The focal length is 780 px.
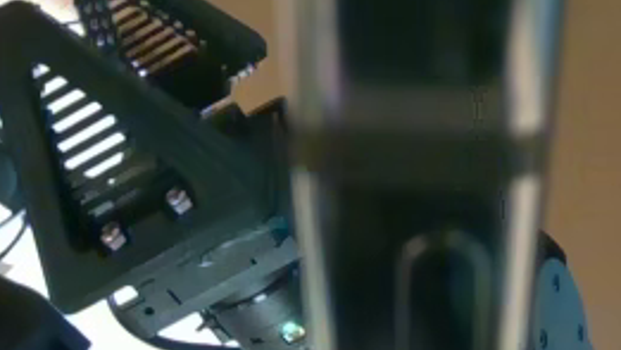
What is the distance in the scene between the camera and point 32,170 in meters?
0.22

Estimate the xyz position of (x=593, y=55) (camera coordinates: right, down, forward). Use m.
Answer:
(0.314, -0.133, 0.825)

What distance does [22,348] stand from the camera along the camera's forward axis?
44.0 cm

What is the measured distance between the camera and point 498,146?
0.05 m

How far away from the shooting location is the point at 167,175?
0.22 meters

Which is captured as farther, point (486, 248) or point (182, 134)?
point (182, 134)

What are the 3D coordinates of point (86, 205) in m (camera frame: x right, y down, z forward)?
(-0.060, 0.009, 0.224)

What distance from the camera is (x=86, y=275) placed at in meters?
0.22

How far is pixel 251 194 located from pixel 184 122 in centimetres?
2.6

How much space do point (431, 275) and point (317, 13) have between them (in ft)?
0.06

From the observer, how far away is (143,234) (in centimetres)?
22.1

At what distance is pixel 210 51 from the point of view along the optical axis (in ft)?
1.02

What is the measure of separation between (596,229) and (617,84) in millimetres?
182

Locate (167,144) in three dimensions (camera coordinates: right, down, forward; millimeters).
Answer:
(-37, -8, 215)

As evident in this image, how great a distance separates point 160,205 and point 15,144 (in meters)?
0.04

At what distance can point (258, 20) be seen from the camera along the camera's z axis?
0.92 m

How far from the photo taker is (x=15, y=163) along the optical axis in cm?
21.7

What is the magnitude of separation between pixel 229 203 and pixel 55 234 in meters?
0.05

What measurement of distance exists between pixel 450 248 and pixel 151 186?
6.95 inches
